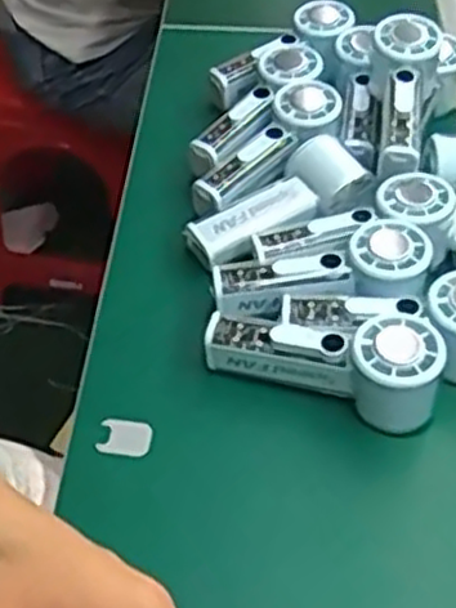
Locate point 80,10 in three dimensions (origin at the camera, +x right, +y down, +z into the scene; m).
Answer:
(-0.196, -0.390, 1.142)

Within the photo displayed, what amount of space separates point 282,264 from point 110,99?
26.07 inches

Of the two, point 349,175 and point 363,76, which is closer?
point 349,175

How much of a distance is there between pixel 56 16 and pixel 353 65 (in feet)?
1.70

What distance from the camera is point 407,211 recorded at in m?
0.65

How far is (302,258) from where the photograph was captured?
0.64 meters

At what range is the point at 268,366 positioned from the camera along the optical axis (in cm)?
59.7

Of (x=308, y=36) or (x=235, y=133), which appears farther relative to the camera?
(x=308, y=36)

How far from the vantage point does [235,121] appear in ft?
2.46

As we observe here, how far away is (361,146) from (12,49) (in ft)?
2.36

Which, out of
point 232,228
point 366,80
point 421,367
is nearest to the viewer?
point 421,367

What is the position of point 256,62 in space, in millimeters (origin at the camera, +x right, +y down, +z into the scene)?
(27, -220, 790)

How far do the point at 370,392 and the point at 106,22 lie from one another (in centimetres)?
79.2

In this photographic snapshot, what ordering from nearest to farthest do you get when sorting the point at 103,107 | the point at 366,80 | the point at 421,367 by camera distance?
the point at 421,367, the point at 366,80, the point at 103,107

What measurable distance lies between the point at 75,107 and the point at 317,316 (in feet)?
2.38

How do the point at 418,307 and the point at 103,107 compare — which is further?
the point at 103,107

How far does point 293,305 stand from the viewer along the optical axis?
2.047ft

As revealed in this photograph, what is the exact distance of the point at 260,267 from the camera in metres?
0.64

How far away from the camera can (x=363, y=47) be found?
789mm

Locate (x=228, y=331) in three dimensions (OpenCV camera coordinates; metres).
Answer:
(0.000, 0.018, 0.602)

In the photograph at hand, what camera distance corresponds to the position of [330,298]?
627 mm

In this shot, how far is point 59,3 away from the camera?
3.710 feet

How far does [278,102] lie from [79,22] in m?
0.52
